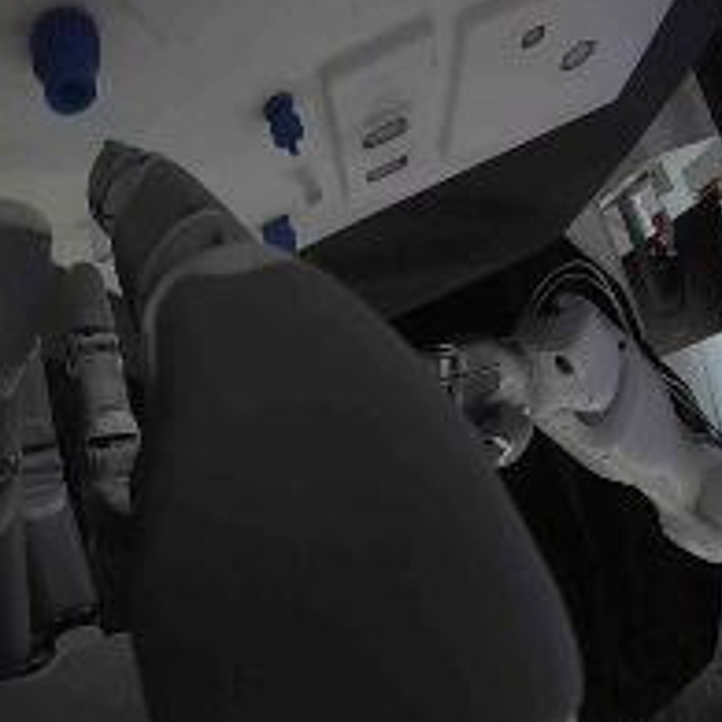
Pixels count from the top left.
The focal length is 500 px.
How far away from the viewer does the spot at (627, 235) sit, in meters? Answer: 1.660 meters
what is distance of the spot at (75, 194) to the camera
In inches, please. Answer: 7.4 inches
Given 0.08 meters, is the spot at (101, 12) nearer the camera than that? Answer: no
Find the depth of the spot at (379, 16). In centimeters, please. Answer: 18.4 centimeters
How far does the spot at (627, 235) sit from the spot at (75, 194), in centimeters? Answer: 183.8 centimeters
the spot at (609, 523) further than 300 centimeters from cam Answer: no
